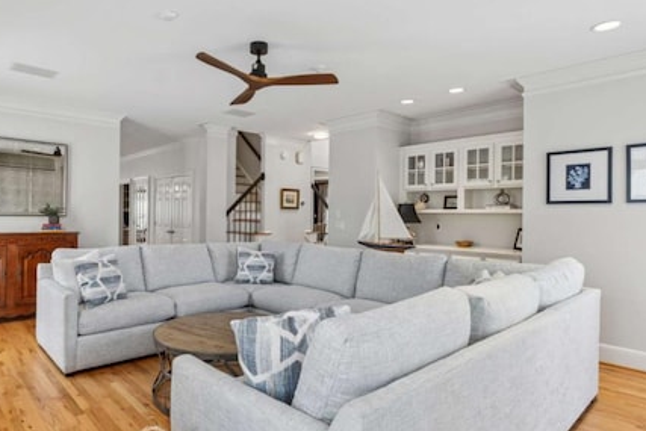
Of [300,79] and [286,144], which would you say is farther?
[286,144]

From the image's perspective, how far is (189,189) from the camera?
6909 millimetres

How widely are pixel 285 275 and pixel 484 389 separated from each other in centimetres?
303

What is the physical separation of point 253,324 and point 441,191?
4422mm

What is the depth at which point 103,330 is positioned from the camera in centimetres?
298

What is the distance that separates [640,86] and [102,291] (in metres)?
4.44

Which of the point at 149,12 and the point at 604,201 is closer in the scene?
the point at 149,12

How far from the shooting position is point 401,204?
5.58m

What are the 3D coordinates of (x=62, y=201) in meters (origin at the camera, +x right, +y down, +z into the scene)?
(-3.14, -0.17, 4.88)

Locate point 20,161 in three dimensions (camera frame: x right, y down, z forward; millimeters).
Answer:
(-3430, -620, 4536)

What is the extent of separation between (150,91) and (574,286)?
3963 mm

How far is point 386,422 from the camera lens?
109 centimetres

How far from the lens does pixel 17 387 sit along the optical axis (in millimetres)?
2587

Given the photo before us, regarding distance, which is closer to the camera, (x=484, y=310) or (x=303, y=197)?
(x=484, y=310)

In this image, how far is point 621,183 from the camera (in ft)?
12.5

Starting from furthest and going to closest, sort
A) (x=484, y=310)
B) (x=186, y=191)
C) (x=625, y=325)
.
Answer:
(x=186, y=191), (x=625, y=325), (x=484, y=310)

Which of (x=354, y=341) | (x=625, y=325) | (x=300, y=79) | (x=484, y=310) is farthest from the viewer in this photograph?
(x=625, y=325)

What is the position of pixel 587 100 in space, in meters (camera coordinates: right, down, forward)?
(2.17, -0.95, 3.95)

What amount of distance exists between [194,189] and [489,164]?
13.8 feet

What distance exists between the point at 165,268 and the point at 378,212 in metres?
2.10

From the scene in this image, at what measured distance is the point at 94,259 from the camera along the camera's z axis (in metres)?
3.21

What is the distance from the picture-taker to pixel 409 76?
13.5ft

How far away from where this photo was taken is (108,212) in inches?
207
